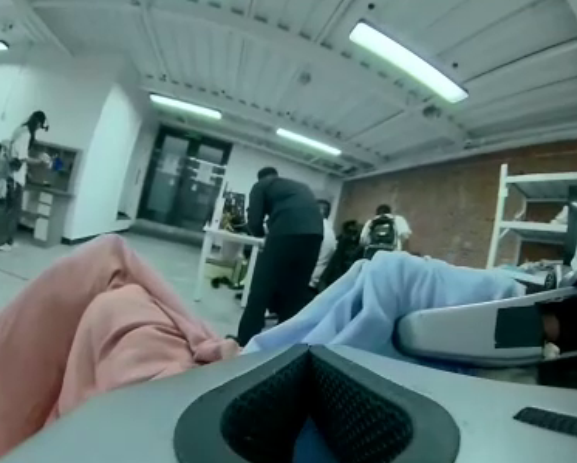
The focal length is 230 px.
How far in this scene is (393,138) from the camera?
3764 mm

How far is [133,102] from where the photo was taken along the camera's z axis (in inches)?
134.25

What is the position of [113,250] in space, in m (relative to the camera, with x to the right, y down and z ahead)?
(-0.275, 0.029, 0.325)

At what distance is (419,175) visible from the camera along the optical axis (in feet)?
11.781

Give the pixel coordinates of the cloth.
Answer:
(316,457)

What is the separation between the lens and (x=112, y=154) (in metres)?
3.283

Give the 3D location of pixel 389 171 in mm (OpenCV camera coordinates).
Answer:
(1972, -1197, 4293)

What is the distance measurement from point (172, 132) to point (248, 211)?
3.859 m

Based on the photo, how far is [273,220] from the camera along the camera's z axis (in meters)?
1.481

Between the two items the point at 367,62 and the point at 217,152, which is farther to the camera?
the point at 217,152

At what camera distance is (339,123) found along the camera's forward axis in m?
3.824

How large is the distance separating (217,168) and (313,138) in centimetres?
198.8

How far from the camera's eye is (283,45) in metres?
2.013

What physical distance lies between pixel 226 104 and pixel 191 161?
4.427ft

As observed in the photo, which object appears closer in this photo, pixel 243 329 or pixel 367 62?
pixel 243 329

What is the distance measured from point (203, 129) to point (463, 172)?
4.590 meters

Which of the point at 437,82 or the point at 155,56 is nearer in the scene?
the point at 437,82

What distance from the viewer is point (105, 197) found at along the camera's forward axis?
3413 millimetres
